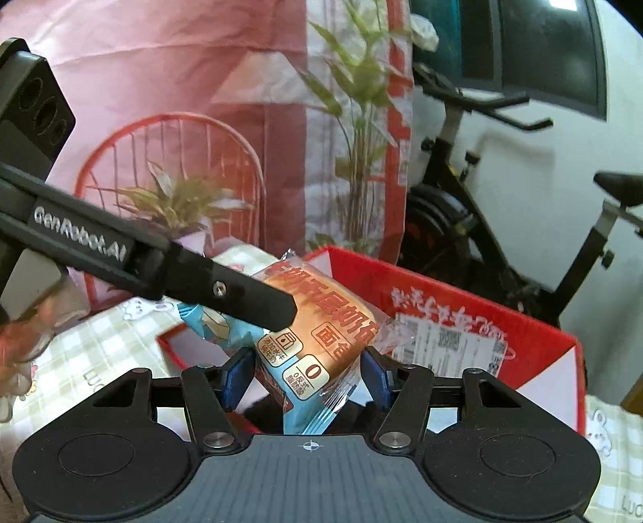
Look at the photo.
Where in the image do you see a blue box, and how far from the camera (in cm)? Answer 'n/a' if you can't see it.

n/a

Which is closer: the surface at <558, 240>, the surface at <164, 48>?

the surface at <164, 48>

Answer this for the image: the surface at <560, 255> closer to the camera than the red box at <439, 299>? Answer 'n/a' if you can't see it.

no

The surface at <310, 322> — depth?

about 14 cm

